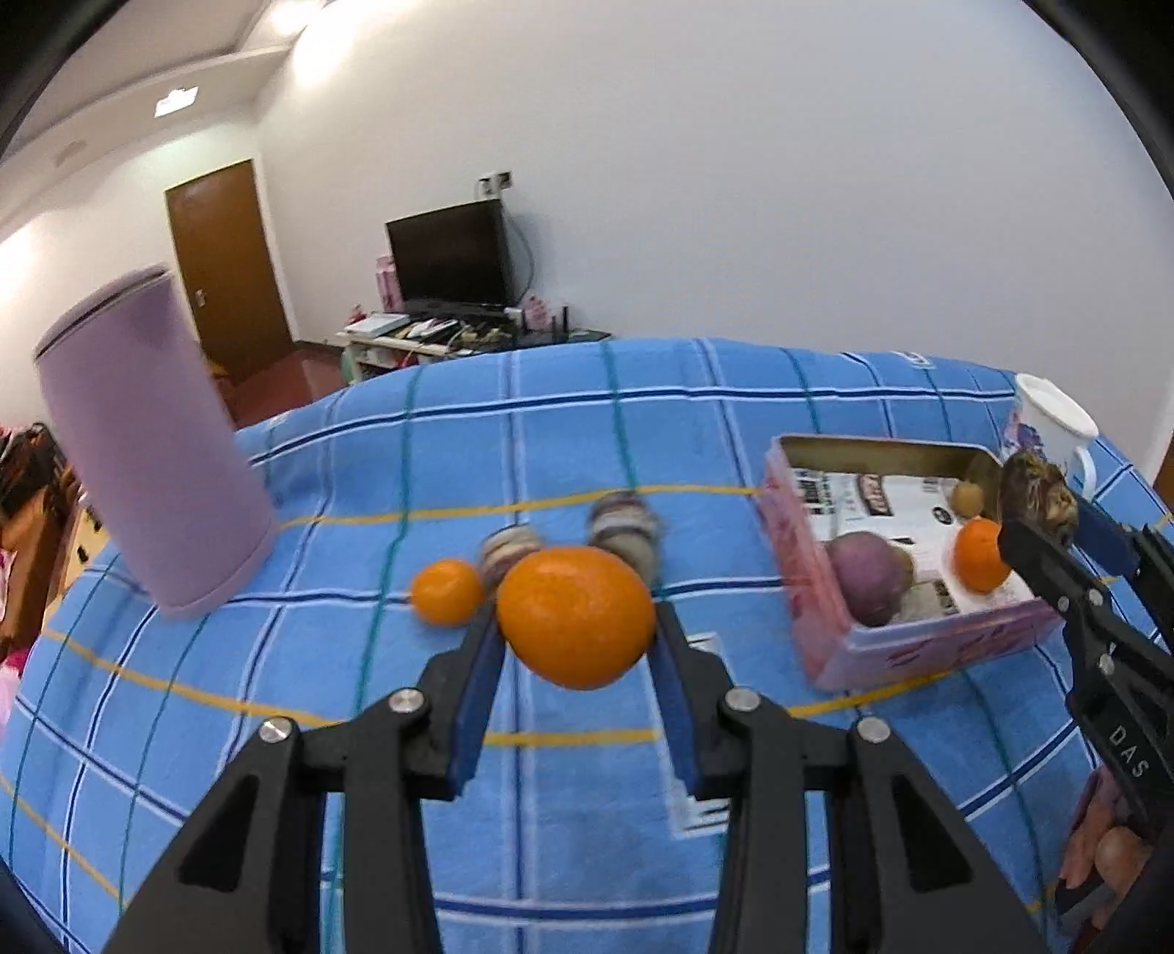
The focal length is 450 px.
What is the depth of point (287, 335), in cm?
341.9
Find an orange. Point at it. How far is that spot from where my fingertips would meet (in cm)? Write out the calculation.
Where the fingertips would meet: at (574, 619), depth ≈ 13.1 cm
Orange: at (577, 614), depth ≈ 9.8 cm
Ahead = object depth - fingertip depth = 9.8 - 13.1 = -3.3 cm
Right of the fingertips ≈ 0.1 cm
Down from the fingertips ≈ -1.0 cm
Straight-line distance = sqrt(ahead^2 + right^2 + down^2) = sqrt((-3.3)^2 + 0.1^2 + (-1.0)^2) = 3.4 cm
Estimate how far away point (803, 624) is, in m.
0.193
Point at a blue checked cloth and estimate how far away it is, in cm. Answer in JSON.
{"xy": [572, 842], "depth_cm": 13.7}
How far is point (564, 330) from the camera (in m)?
1.481
